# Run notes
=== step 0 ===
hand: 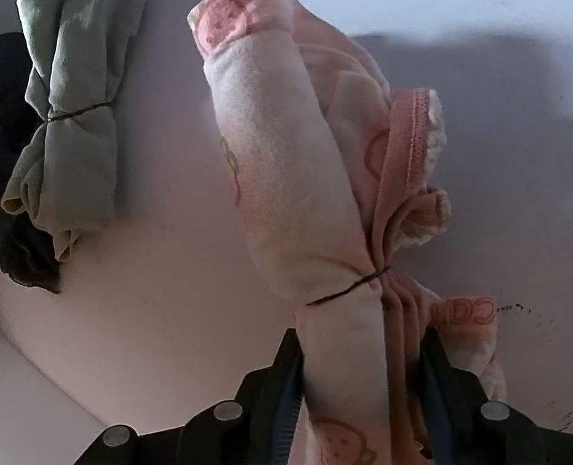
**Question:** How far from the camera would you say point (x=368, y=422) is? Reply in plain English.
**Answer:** Estimated at 0.093 m.

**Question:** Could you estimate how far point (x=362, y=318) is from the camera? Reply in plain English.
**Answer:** Looks like 0.092 m.

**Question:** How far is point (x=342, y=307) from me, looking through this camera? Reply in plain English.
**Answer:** Point (x=342, y=307) sits about 0.092 m away.

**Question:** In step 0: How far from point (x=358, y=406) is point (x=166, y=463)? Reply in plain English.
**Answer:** Around 0.052 m.

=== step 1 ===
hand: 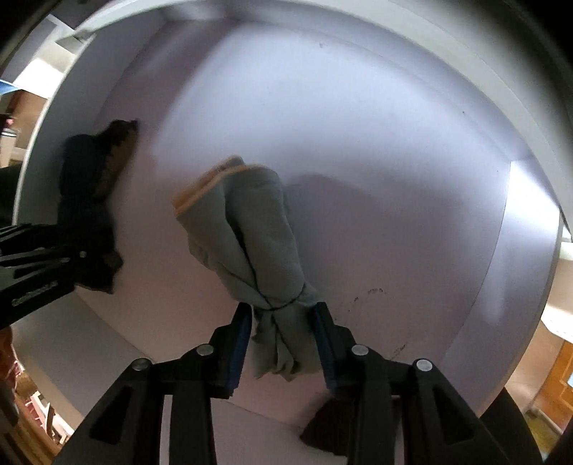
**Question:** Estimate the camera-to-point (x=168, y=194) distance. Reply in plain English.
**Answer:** 0.122 m, roughly.

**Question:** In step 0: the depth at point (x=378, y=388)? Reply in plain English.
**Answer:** I'd say 0.092 m.

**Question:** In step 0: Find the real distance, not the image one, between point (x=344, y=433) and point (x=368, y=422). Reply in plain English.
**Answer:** Straight line: 0.008 m.

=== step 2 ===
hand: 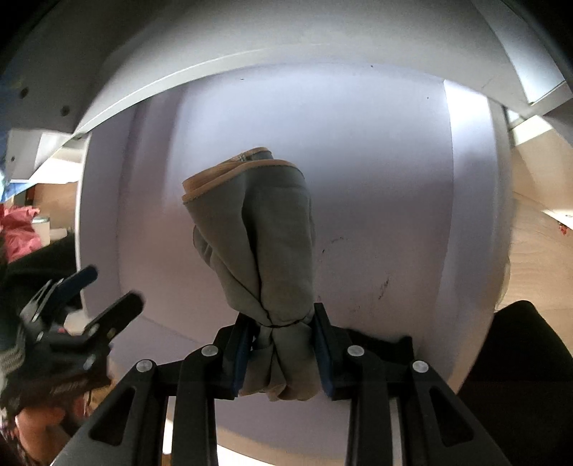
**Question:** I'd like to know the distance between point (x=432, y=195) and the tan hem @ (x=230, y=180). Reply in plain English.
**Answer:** It comes to 0.172 m.

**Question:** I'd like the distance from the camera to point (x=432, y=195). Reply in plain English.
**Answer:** Point (x=432, y=195) sits about 0.158 m away.

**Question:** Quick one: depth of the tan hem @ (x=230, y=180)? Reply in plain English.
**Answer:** I'd say 0.079 m.

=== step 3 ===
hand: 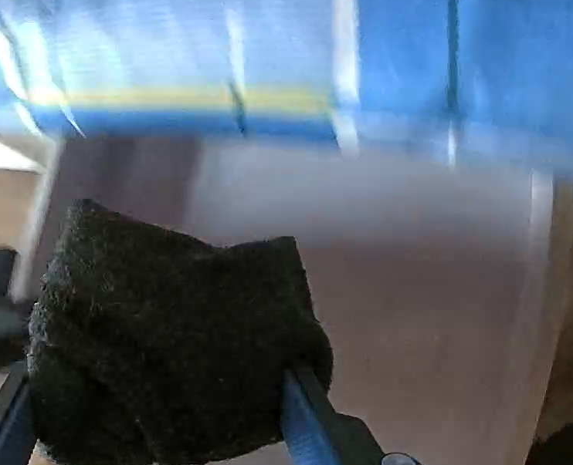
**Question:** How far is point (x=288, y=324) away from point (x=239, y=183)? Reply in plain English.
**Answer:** roughly 0.321 m

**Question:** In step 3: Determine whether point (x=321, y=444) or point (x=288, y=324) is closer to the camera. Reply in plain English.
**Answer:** Point (x=321, y=444) is closer.

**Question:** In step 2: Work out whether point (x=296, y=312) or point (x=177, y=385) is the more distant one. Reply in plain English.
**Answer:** Farther: point (x=296, y=312)

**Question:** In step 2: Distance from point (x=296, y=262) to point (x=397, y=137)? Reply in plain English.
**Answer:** Looks like 0.155 m.

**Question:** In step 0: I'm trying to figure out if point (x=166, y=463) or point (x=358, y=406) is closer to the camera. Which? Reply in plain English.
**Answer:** Closer: point (x=166, y=463)

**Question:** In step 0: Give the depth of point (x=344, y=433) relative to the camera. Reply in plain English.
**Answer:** Approximately 0.094 m.

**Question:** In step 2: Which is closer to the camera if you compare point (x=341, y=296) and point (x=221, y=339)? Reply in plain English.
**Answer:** Point (x=221, y=339) is closer to the camera.

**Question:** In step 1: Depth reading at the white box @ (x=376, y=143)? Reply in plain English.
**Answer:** About 0.116 m from the camera.

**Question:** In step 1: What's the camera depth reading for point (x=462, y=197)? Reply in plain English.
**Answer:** It's roughly 0.117 m from the lens.

